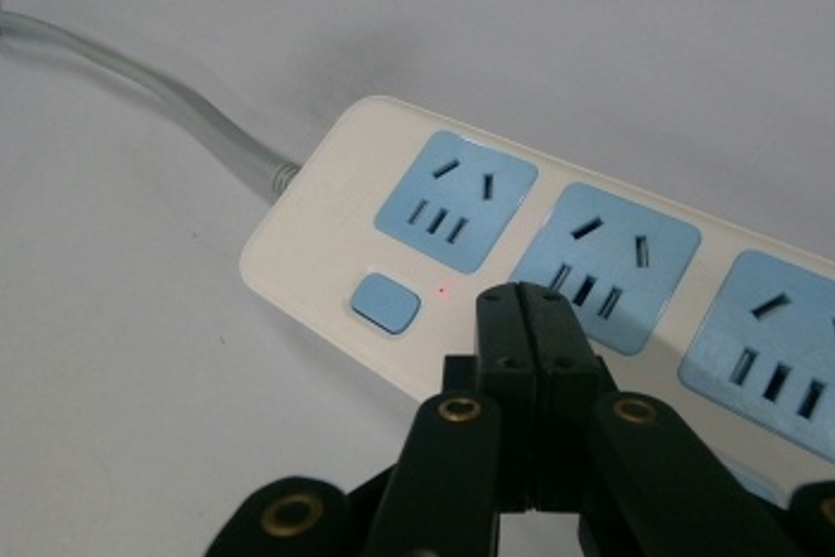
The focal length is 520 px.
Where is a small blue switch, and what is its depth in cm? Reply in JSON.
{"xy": [386, 300], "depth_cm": 12.8}
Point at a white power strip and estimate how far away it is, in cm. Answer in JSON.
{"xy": [317, 240], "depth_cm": 14.0}
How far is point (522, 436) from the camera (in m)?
0.075
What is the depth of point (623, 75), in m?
0.167
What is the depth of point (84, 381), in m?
0.181
